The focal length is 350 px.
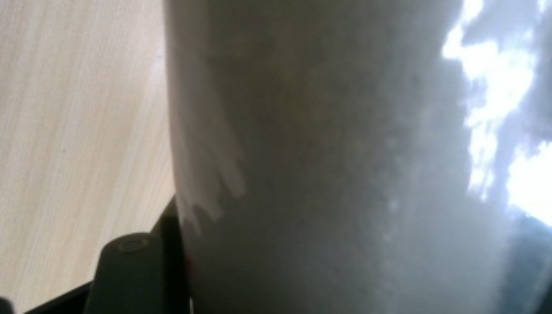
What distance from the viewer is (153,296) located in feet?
0.198

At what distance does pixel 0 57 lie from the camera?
0.150m

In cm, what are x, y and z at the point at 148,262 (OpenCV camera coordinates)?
(-2.5, 2.1, 6.9)

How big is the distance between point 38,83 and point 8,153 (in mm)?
36

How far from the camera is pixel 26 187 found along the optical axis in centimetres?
18.2

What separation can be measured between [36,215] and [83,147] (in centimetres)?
4.4

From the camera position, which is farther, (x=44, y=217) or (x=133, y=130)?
(x=133, y=130)

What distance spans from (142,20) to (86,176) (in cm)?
10.0

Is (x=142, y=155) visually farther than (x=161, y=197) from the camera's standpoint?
No

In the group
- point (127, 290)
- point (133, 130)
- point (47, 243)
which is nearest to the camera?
point (127, 290)

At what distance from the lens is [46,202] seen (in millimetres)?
196

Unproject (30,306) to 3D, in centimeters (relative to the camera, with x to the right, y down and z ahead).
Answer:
(-14.8, 9.0, 21.2)

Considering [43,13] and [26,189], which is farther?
[26,189]

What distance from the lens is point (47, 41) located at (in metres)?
0.165

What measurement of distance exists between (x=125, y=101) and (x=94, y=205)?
0.071 meters

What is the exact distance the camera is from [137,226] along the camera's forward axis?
0.282 m

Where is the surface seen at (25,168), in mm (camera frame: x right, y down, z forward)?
(-127, 6, 178)

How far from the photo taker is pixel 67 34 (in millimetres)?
173

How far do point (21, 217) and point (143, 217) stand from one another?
0.104m

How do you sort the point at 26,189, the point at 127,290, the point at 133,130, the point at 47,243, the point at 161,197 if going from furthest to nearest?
1. the point at 161,197
2. the point at 133,130
3. the point at 47,243
4. the point at 26,189
5. the point at 127,290

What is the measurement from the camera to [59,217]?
208 mm

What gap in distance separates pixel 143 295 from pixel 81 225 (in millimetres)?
195

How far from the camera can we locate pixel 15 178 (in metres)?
0.175
